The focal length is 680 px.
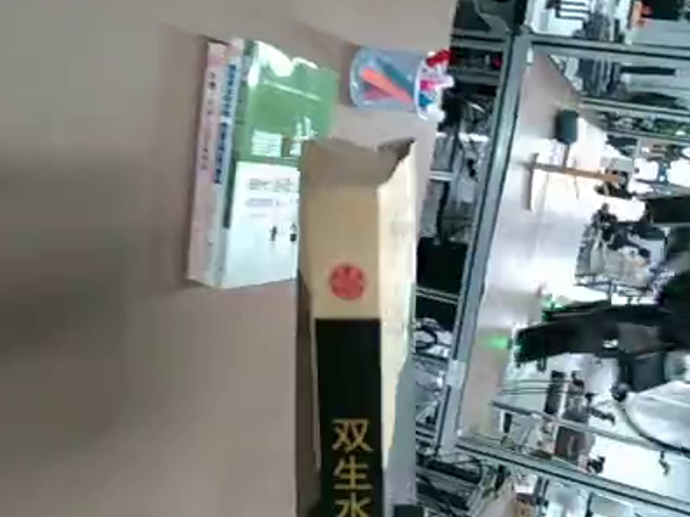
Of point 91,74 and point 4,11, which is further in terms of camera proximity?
point 91,74

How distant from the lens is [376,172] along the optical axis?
0.11 m

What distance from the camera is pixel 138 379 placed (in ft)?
2.17

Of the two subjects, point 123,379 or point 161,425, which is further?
point 161,425

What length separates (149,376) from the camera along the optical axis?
674 mm

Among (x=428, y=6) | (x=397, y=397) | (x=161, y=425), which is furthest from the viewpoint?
(x=428, y=6)

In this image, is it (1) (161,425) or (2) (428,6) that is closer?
(1) (161,425)

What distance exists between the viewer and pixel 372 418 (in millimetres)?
107

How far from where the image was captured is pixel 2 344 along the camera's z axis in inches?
20.39

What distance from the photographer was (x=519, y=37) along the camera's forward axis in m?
1.83

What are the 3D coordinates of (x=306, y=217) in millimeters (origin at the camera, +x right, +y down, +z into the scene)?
(-5, -6, 102)

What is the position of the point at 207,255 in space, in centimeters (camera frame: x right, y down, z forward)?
(-13.5, -0.1, 68.7)

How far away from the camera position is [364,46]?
3.128 feet

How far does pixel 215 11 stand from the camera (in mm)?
666

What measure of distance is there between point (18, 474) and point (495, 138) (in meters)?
1.57

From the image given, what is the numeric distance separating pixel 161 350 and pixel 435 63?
51.5cm

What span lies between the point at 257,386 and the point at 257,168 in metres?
0.31

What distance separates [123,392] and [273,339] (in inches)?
10.51

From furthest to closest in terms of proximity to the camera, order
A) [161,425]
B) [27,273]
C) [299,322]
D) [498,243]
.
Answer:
[498,243], [161,425], [27,273], [299,322]

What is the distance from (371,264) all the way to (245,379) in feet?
2.51

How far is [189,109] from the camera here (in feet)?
2.16

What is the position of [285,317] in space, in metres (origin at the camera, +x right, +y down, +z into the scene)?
(-0.077, 0.079, 0.903)

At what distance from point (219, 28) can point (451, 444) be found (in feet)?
5.31
